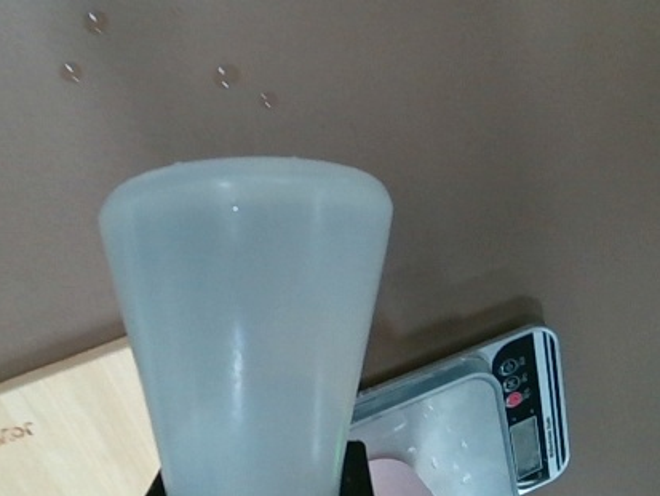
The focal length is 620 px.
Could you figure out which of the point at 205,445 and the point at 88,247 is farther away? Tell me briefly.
I'd go with the point at 88,247.
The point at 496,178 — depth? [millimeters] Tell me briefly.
I'd estimate 384 millimeters.
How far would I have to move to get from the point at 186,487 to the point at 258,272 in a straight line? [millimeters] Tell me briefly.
It's about 49 millimeters.
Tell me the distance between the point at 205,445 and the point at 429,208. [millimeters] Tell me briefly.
Approximately 275 millimeters.
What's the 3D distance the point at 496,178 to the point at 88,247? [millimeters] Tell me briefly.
About 243 millimeters apart.
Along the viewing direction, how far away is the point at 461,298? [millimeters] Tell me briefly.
Somewhere near 413 millimeters.
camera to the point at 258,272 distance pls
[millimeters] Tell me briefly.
Estimated at 121 millimeters.
